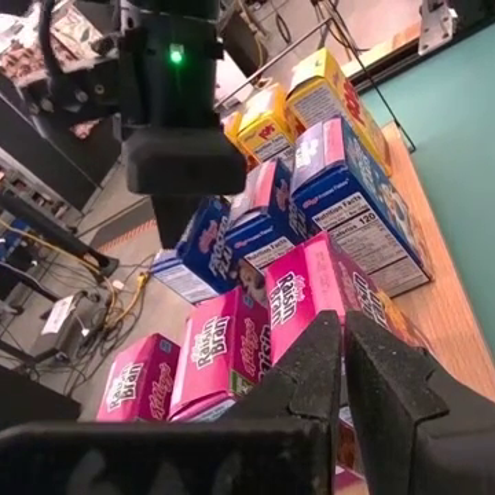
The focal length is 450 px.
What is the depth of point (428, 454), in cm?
5.3
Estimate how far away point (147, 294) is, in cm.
292.4
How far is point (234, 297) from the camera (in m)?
0.25
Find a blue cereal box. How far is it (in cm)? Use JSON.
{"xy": [347, 198], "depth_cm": 27.9}
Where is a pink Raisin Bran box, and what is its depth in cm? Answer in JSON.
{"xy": [136, 398], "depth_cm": 24.5}
